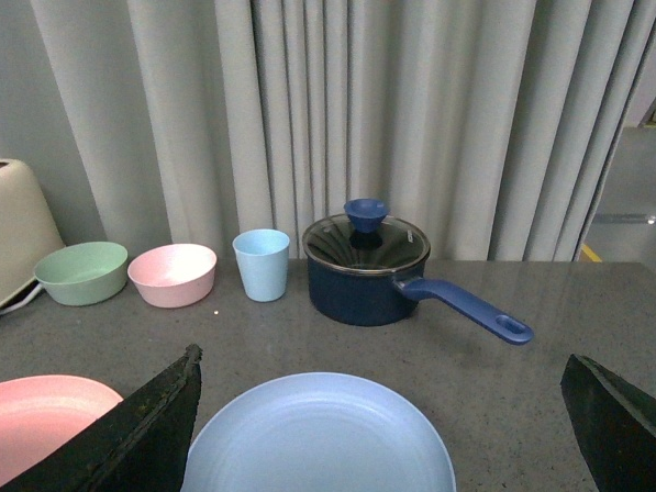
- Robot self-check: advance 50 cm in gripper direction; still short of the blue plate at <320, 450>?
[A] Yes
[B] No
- B
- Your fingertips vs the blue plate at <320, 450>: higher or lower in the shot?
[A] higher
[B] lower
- A
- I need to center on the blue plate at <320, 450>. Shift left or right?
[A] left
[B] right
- A
